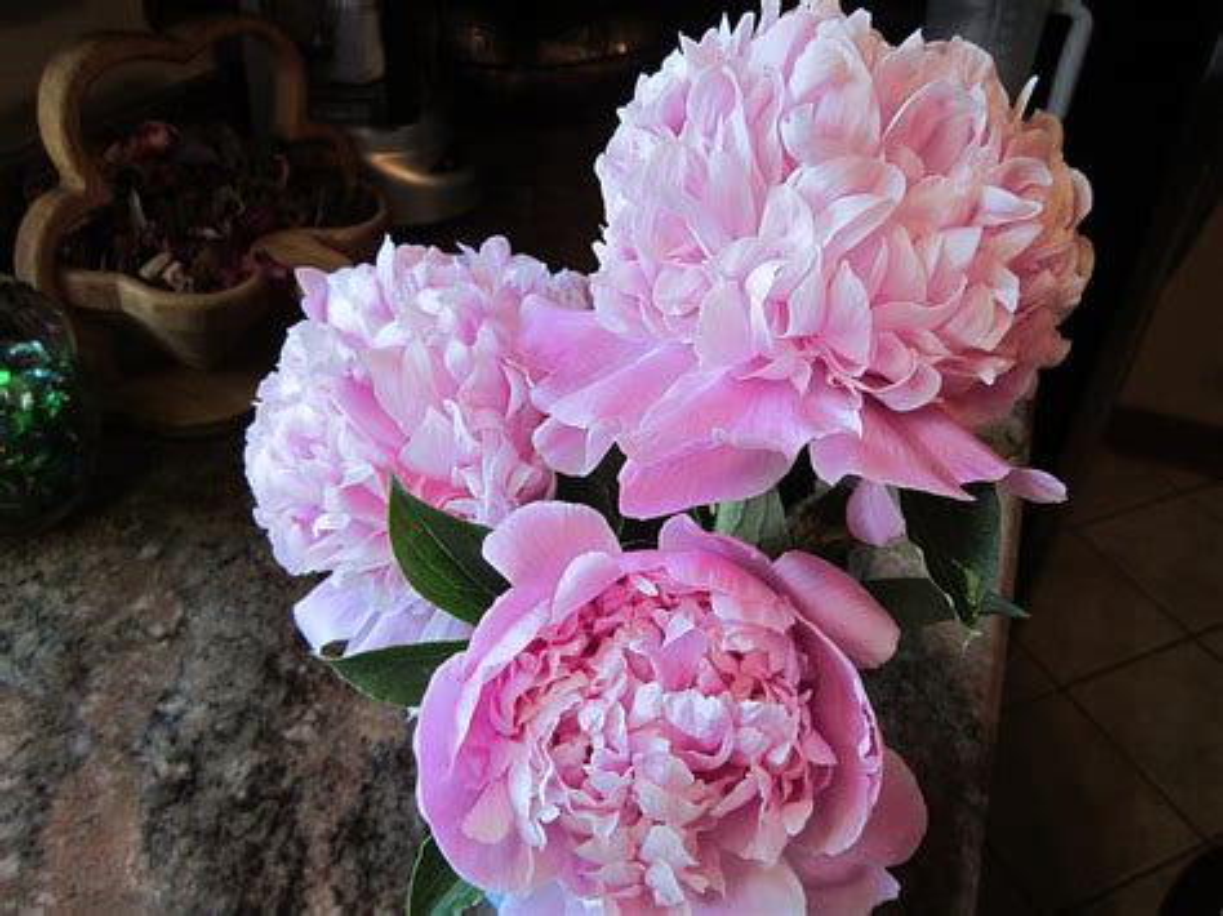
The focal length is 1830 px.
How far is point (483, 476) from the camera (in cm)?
56.3
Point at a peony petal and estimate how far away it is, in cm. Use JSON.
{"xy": [460, 793], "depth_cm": 51.7}
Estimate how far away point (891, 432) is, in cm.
49.4
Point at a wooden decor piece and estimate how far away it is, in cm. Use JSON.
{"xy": [148, 305], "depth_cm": 95.4}
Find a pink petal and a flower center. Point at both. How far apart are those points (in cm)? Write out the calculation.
Pink petal: pixel (909, 452), depth ≈ 49.0 cm
Flower center: pixel (666, 739), depth ≈ 50.4 cm
Difference in the image plane ≈ 10.2 cm
Depth difference = 50.4 - 49.0 = 1.4 cm
Straight-line distance = sqrt(difference in the image plane^2 + depth difference^2) = sqrt(10.2^2 + 1.4^2) = 10.3 cm
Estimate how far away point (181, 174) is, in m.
1.06
